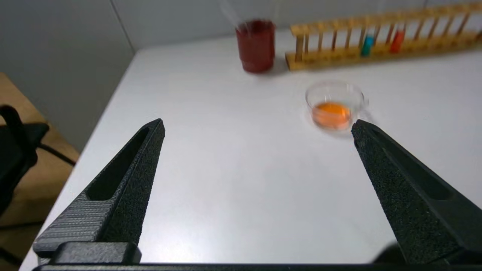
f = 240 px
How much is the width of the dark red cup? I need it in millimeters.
I'd say 71 mm.

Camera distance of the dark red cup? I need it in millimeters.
Its depth is about 460 mm.

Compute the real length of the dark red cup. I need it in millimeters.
Best guess, 111 mm.

